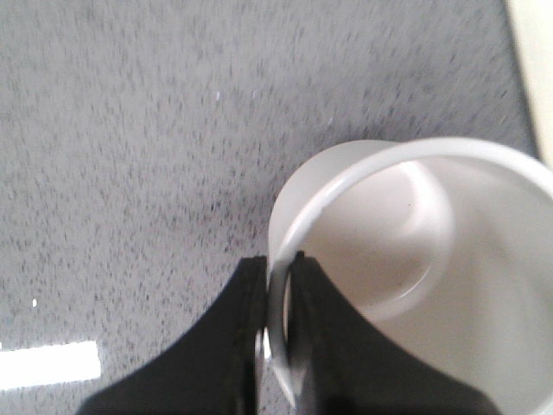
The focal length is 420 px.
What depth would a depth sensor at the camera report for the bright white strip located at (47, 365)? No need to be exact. It's roughly 293 mm from the lens.
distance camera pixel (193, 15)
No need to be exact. That's 291 mm.
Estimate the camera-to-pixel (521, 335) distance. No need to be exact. That's 146 mm.
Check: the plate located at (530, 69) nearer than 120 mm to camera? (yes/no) No
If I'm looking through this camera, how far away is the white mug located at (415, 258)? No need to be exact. Its depth is about 200 mm.
